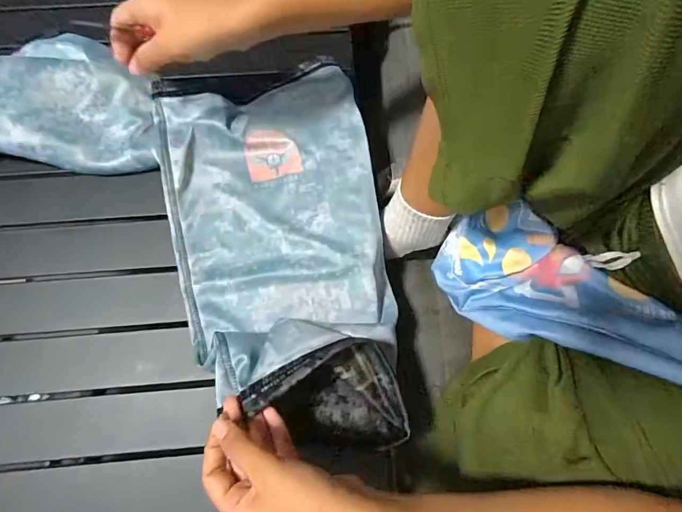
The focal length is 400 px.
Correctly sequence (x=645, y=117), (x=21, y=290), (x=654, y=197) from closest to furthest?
(x=645, y=117) → (x=654, y=197) → (x=21, y=290)

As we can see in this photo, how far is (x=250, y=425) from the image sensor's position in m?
0.321

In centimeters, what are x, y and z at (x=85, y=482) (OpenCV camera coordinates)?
(-22.9, 20.4, 37.6)

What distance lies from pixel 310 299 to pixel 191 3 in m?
0.273

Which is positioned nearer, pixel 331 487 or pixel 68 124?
pixel 331 487

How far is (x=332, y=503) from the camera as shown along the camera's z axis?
0.249m

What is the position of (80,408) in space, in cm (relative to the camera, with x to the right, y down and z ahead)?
(-24.2, 14.3, 39.2)

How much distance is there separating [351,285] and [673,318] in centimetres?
29.0

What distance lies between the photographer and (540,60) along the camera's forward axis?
191mm

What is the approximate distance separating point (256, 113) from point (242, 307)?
217 millimetres

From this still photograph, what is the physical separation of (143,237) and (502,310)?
1.251ft

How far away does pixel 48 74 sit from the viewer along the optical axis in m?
0.445

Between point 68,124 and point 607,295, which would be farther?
point 68,124

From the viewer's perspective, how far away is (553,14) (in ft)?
0.578

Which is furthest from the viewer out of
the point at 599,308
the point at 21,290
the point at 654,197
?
the point at 21,290

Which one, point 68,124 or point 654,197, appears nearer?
point 654,197

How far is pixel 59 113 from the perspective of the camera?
0.446 m

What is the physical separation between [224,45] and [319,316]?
0.845 feet

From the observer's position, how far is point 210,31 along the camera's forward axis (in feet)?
1.089

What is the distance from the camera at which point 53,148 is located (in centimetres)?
43.9

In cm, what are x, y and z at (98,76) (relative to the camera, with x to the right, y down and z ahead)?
(-25.9, -19.3, 44.9)

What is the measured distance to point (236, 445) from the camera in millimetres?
277

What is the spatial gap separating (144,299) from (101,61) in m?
0.260
